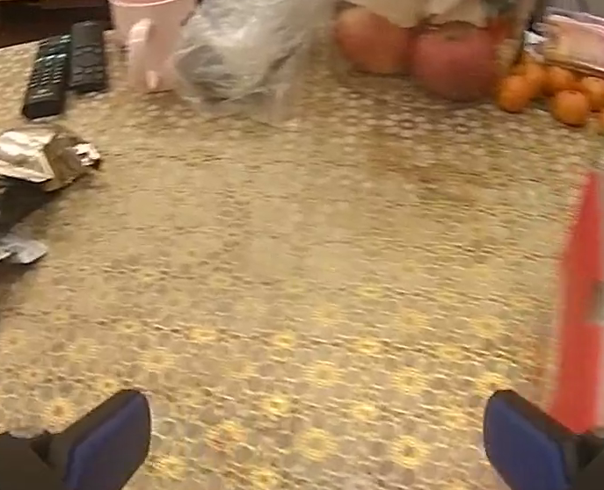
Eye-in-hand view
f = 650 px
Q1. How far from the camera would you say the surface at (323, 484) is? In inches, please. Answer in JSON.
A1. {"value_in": 12.3}

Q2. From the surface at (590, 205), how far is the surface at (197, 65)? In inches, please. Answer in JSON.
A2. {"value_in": 14.3}

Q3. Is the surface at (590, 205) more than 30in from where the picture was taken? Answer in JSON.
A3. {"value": false}

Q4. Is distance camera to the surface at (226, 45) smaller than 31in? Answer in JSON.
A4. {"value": true}

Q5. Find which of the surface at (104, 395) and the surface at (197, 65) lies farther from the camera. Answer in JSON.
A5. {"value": "surface at (197, 65)"}

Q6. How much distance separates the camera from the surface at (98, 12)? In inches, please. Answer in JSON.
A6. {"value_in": 74.6}

